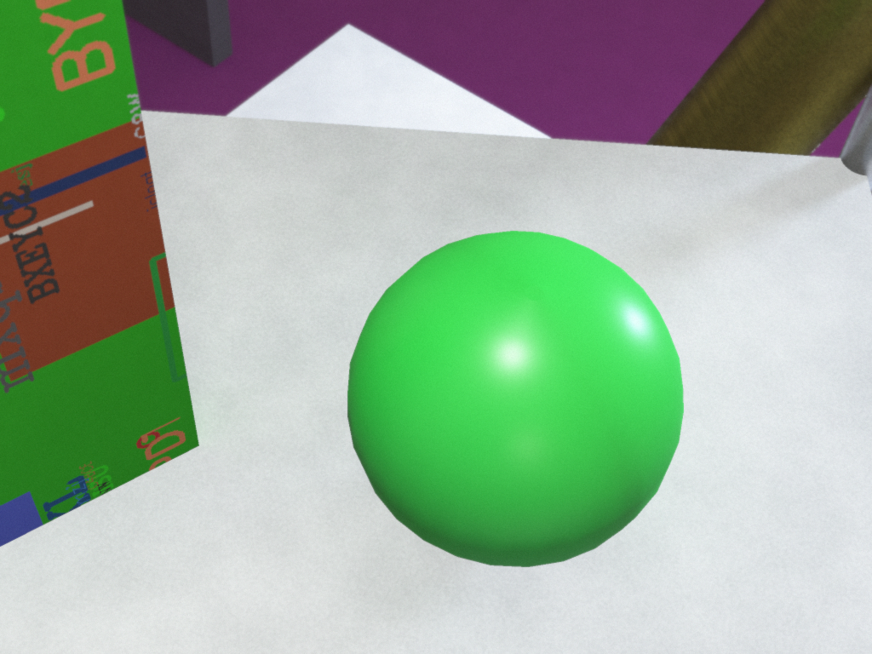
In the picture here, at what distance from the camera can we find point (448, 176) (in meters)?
0.359

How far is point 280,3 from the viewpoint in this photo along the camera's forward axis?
7.208 feet

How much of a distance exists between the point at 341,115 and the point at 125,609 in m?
0.595

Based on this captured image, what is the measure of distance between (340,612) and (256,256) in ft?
0.349

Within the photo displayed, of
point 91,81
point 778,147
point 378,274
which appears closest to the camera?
point 91,81

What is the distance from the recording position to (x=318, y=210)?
1.143ft

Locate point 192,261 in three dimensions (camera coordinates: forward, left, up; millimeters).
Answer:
(335, 66, 18)

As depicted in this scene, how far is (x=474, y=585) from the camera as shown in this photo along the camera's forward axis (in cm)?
28.2

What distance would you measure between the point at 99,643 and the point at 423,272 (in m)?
0.107

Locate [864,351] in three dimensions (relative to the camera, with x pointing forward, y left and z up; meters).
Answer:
(0.330, -0.114, -0.006)

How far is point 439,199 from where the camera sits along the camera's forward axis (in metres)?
0.354

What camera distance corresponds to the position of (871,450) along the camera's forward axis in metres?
0.311

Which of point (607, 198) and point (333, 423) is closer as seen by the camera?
point (333, 423)

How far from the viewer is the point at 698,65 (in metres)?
2.163

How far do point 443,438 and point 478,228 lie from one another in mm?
121

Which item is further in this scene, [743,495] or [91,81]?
[743,495]

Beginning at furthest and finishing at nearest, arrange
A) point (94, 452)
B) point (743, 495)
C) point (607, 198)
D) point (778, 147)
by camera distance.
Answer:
1. point (778, 147)
2. point (607, 198)
3. point (743, 495)
4. point (94, 452)

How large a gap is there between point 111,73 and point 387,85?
26.05 inches

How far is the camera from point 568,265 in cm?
24.8

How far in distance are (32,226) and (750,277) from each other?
20.2cm

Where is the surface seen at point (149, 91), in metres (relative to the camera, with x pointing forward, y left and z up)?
(2.041, 0.473, 0.389)

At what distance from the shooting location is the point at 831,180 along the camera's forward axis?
1.208ft

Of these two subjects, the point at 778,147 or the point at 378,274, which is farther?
the point at 778,147
